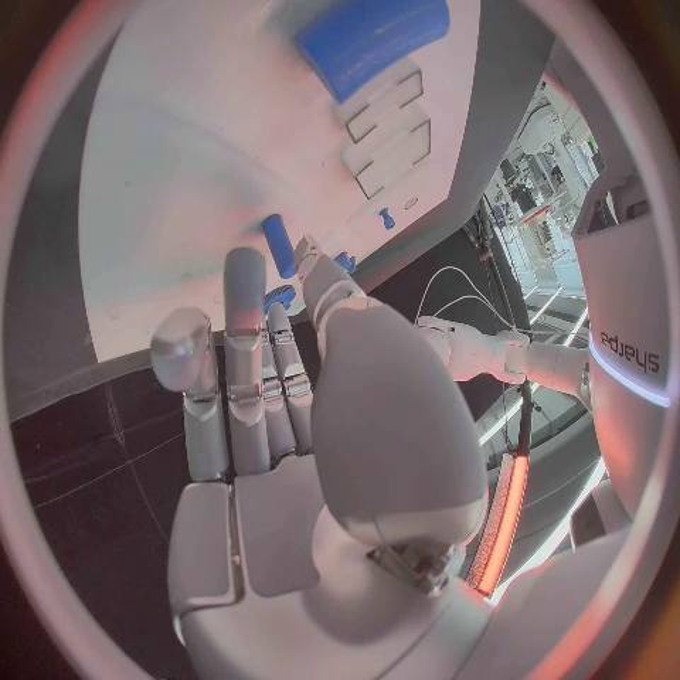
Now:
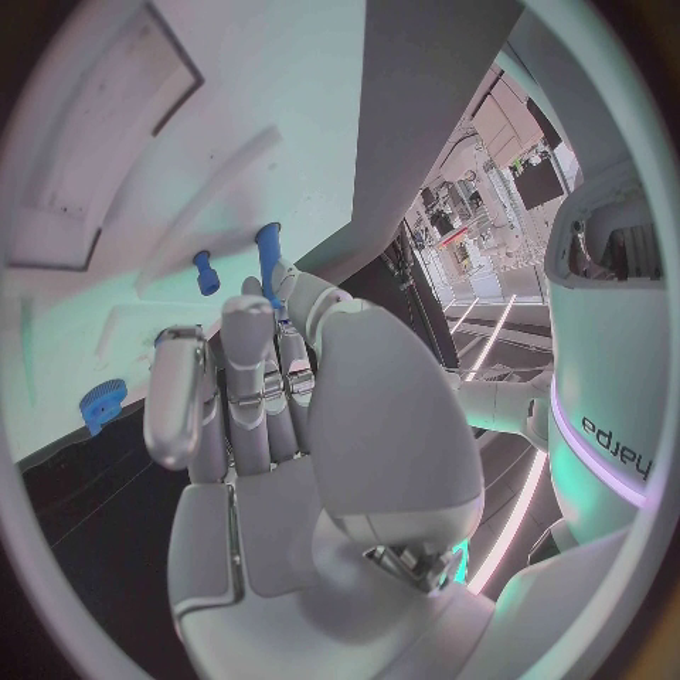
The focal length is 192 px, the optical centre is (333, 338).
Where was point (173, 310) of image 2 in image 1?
[349, 239]
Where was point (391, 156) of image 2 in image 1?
[473, 158]
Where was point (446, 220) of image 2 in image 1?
[528, 195]
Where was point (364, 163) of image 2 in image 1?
[458, 164]
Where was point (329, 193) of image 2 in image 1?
[438, 182]
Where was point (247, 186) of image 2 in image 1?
[409, 178]
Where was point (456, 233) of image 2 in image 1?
[538, 210]
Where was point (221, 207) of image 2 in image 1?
[398, 187]
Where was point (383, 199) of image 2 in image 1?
[467, 183]
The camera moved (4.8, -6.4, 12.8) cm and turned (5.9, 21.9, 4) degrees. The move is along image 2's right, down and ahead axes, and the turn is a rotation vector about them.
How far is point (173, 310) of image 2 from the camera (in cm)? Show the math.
Same point in image 1: (349, 239)
Lens distortion: too large to triangulate
Estimated depth ≈ 12.5 cm
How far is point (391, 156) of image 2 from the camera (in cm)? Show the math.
Same point in image 1: (473, 158)
Lens distortion: too large to triangulate
Estimated depth ≈ 14.7 cm
